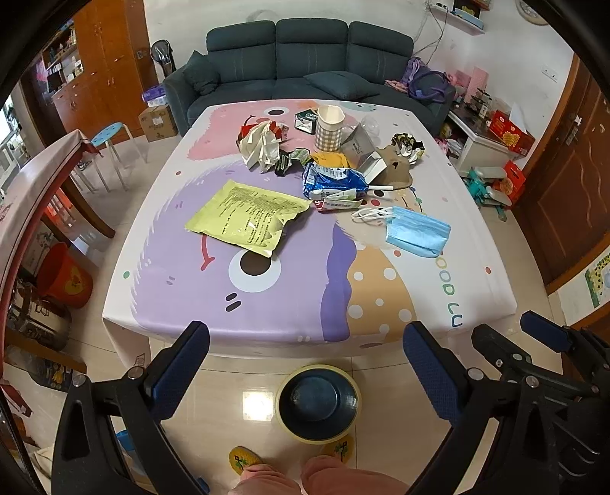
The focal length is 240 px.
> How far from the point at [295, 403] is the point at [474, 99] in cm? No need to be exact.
259cm
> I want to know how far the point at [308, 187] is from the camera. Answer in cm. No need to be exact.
32cm
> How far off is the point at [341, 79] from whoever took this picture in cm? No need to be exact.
114cm
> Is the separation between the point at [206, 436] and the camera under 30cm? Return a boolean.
false
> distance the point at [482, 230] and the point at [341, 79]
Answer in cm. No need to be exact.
134cm
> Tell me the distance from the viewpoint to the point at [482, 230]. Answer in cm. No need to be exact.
34cm
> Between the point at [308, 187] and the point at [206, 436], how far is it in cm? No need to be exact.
93cm
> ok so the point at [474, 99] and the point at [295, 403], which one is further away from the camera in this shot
the point at [474, 99]
